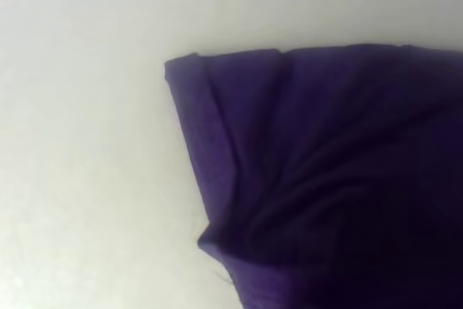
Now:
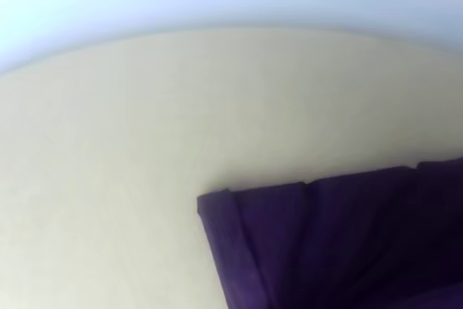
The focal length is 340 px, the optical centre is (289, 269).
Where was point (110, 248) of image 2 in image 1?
[74, 113]
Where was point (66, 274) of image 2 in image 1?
[27, 143]
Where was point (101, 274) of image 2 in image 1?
[62, 138]
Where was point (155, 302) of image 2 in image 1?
[114, 159]
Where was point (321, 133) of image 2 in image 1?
[302, 14]
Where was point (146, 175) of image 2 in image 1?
[118, 49]
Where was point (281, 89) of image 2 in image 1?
out of view
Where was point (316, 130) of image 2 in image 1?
[295, 11]
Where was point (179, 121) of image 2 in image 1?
[155, 5]
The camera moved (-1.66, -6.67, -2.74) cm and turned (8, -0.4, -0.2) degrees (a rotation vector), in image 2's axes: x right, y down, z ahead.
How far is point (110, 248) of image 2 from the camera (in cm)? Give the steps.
In image 1: (74, 113)
Lens distortion: too large to triangulate
Depth by eye ≈ 22.5 cm
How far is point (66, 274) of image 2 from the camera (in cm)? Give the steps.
In image 1: (27, 143)
Lens distortion: too large to triangulate
Depth by eye ≈ 21.0 cm
